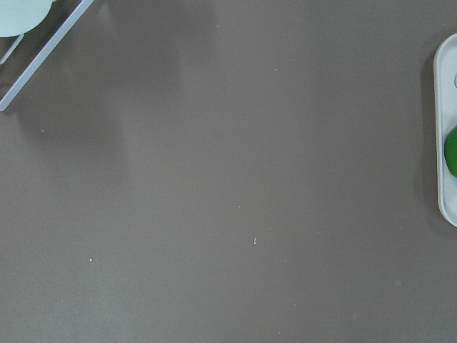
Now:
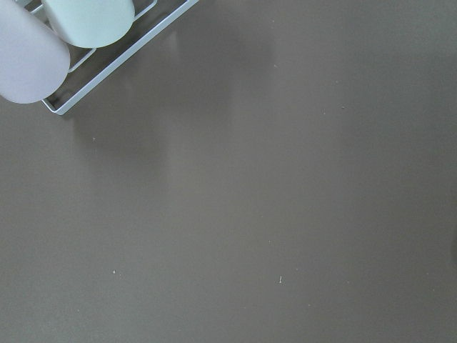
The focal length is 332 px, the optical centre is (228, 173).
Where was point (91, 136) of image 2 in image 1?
[38, 128]
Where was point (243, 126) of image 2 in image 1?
[195, 95]
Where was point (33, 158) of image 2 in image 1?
out of view
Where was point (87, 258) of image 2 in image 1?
[60, 251]
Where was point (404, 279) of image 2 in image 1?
[371, 222]
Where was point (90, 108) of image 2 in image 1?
[31, 99]
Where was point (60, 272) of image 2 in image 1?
[36, 269]
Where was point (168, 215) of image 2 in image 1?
[133, 196]
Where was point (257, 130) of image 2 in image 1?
[210, 97]
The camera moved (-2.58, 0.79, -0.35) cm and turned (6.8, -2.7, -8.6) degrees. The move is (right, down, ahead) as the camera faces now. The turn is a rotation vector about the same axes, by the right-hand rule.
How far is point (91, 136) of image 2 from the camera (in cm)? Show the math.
In image 1: (38, 128)
Lens distortion: small
Without the rotation = (38, 128) rotated by (-6.8, 2.7, 8.6) degrees = (66, 143)
Parallax in x = 66 - 91 = -25 px
Pixels from centre = 66 - 228 = -162 px
Depth = (focal length · move right - pixels from centre · move ahead) / parallax = (332 · (-2.58) - (-162) · (-0.35)) / (-25) = (-856.56 - 56.7) / (-25) = -913.26 / (-25) = 36.5 cm
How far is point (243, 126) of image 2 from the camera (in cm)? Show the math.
In image 1: (195, 95)
Lens distortion: small
Without the rotation = (195, 95) rotated by (-6.8, 2.7, 8.6) degrees = (220, 133)
Parallax in x = 220 - 243 = -23 px
Pixels from centre = 220 - 228 = -8 px
Depth = (focal length · move right - pixels from centre · move ahead) / parallax = (332 · (-2.58) - (-8) · (-0.35)) / (-23) = (-856.56 - 2.8) / (-23) = -859.36 / (-23) = 37.4 cm
